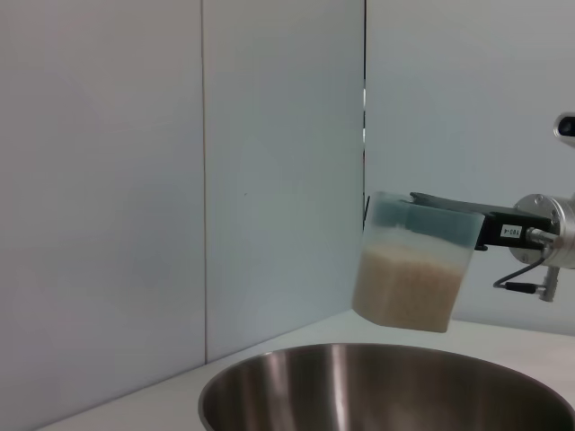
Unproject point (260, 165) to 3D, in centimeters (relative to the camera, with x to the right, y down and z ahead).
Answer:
(-2.8, -7.1, 74.5)

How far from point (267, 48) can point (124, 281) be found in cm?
37.2

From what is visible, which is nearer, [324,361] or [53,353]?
[324,361]

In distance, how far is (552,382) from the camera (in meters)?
0.602

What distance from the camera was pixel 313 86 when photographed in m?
0.834

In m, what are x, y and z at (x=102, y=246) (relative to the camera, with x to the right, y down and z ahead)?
(-0.178, 0.029, 0.549)

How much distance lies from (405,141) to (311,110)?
0.618 ft

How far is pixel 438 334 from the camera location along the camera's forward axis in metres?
0.801

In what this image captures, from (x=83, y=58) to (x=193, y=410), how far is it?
353 millimetres

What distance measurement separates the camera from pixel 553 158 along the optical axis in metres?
0.790

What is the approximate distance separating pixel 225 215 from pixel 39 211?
9.61 inches

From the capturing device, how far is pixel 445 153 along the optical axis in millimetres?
882

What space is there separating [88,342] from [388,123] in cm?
61.2

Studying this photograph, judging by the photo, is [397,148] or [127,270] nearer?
[127,270]

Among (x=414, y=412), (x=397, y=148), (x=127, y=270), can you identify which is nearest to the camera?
(x=414, y=412)

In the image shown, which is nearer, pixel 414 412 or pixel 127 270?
pixel 414 412

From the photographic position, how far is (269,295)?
2.532ft

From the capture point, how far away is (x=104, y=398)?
1.818ft

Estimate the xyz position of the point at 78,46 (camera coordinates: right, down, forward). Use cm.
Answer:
(-19.0, -16.2, 51.9)

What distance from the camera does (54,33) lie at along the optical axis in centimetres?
49.9

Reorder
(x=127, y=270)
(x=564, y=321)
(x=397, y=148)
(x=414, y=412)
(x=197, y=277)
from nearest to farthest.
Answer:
(x=414, y=412) < (x=127, y=270) < (x=197, y=277) < (x=564, y=321) < (x=397, y=148)

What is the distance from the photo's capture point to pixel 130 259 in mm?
578

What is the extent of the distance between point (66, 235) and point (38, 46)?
17.2 centimetres
